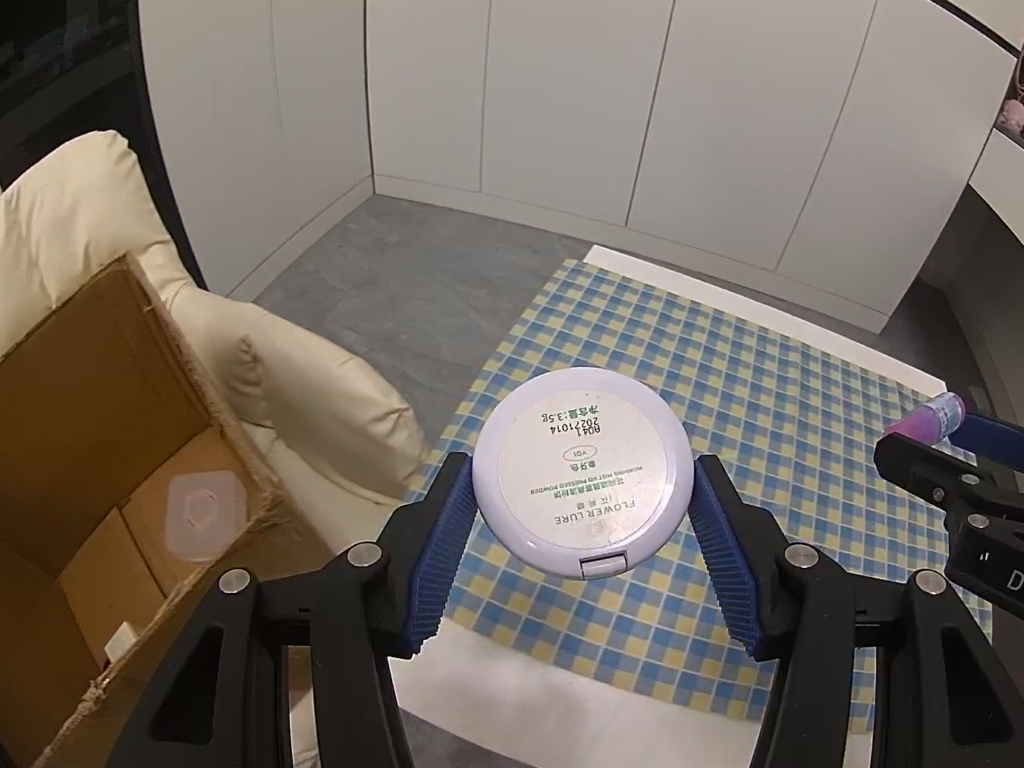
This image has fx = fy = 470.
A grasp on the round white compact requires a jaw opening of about 55 millimeters.
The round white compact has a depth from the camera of 112 millimeters.
